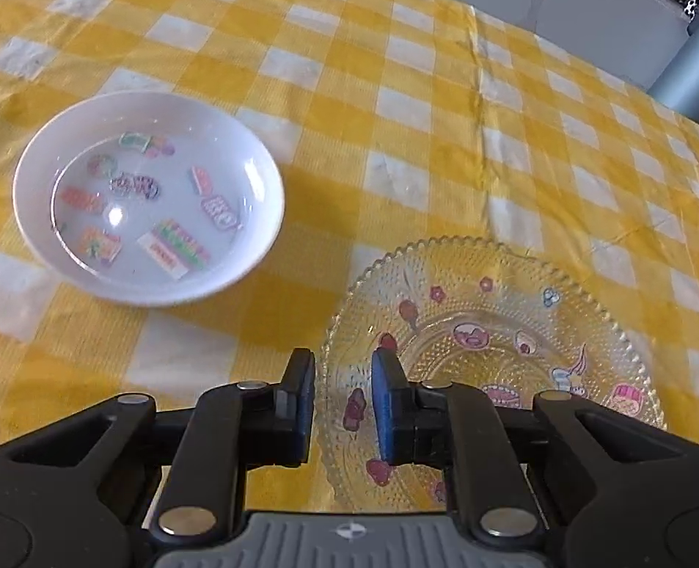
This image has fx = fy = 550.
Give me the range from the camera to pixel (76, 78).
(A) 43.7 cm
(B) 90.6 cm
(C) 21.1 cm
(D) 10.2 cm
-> C
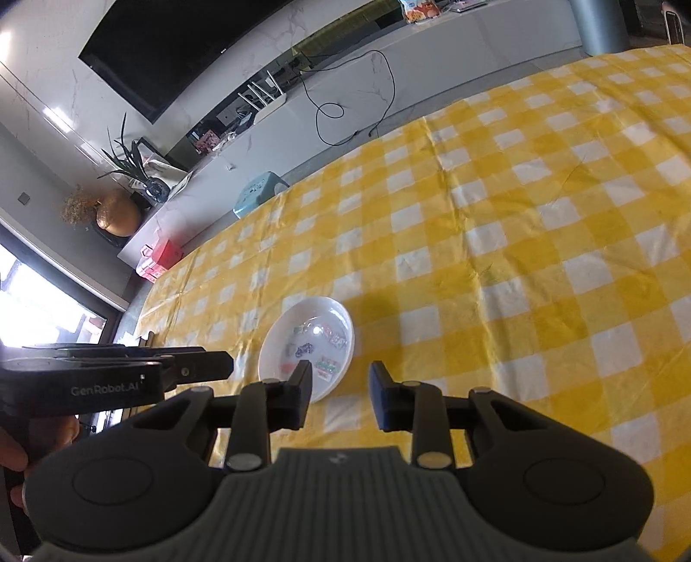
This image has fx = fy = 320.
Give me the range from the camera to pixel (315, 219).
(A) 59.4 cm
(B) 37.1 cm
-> B
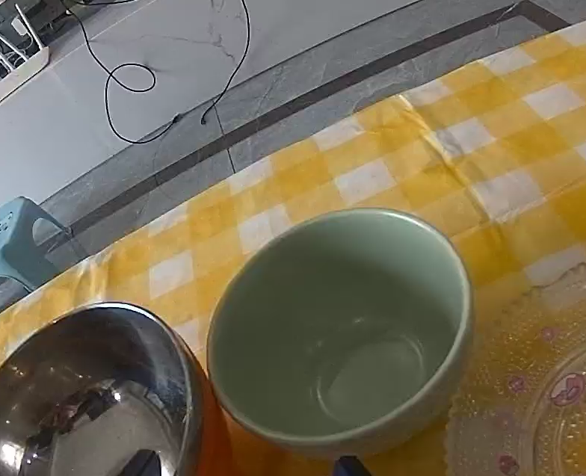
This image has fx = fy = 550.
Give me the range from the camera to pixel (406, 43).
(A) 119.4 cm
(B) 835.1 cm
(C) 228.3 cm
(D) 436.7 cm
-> A
